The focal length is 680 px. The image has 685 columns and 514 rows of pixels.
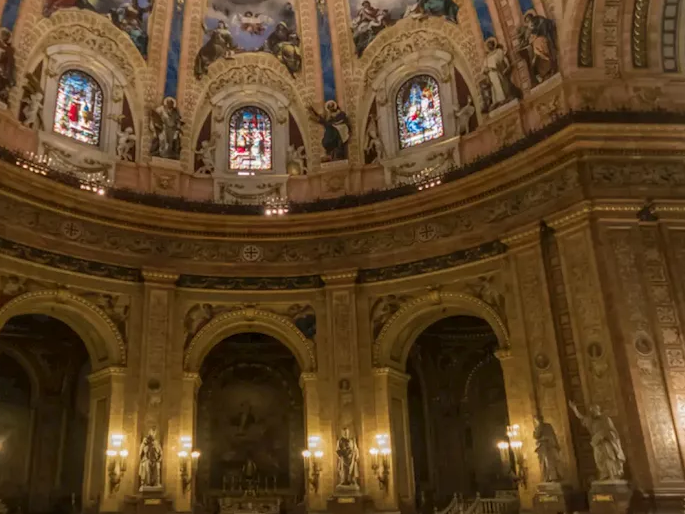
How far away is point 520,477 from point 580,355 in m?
3.24

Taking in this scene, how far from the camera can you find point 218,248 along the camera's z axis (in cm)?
2052

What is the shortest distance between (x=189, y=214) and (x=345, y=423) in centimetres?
749

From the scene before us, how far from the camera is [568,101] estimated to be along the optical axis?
59.0ft

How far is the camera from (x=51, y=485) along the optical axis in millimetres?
20871

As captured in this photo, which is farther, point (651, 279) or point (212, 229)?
point (212, 229)

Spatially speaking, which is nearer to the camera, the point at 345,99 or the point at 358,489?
the point at 358,489

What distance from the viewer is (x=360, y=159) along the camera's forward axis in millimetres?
21666

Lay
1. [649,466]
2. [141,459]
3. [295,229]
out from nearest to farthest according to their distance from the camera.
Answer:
[649,466], [141,459], [295,229]

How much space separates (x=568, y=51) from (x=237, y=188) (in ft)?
33.0

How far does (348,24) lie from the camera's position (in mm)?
22245

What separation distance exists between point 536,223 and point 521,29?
5.63 metres

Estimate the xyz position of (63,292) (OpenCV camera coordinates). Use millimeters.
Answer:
(-7655, 981, 17730)

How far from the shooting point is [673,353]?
16.0 m

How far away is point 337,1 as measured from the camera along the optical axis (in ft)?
72.3

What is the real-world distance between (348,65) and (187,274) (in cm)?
869

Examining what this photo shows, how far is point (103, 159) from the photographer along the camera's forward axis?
19.6 meters

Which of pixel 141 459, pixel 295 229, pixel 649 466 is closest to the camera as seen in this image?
pixel 649 466

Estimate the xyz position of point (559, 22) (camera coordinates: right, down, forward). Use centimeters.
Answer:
(558, -616, 1859)

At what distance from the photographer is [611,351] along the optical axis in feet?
51.6

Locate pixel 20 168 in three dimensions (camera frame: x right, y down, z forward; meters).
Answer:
(-8.38, -2.31, 16.62)

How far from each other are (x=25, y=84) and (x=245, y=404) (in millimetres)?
13118
